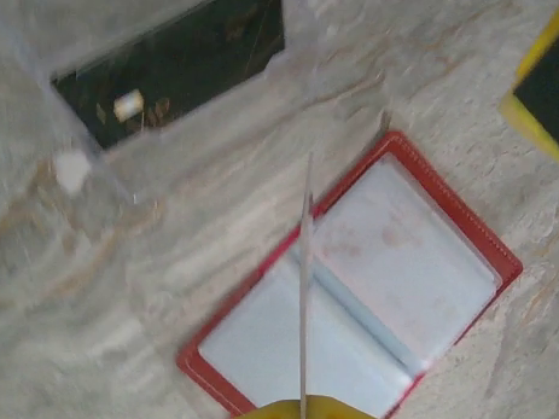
1. How far is the dark card at pixel (139, 87) from where the picture was taken in cm?
~18.0 cm.
2. What's your best estimate of how long the dark card at pixel (139, 87) is in cm?
~9.0 cm.
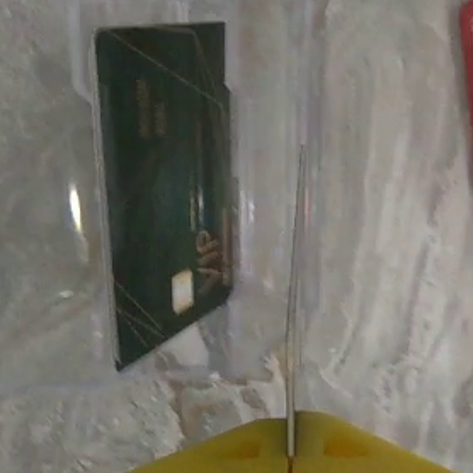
3. How far is the credit card at pixel (159, 72) from where the picture was taken in cm?
~16.7 cm.
4. What's your best estimate of how long the credit card at pixel (159, 72) is in cm?
~8.5 cm.
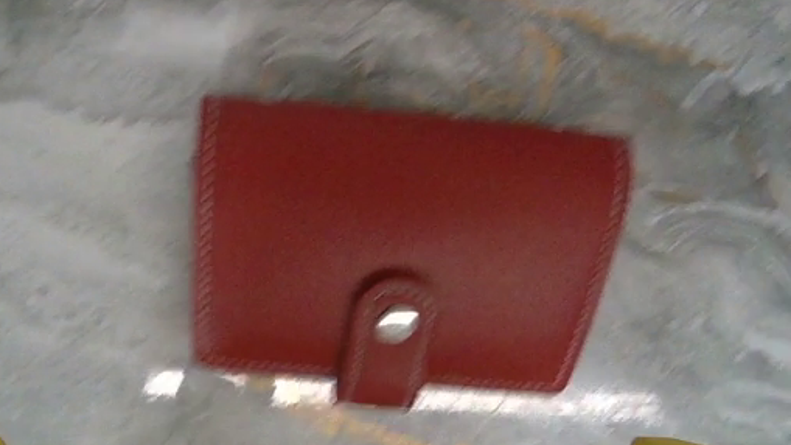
5. How far is the red cover at pixel (390, 252) from where the picture was taken in cm?
~15.1 cm.
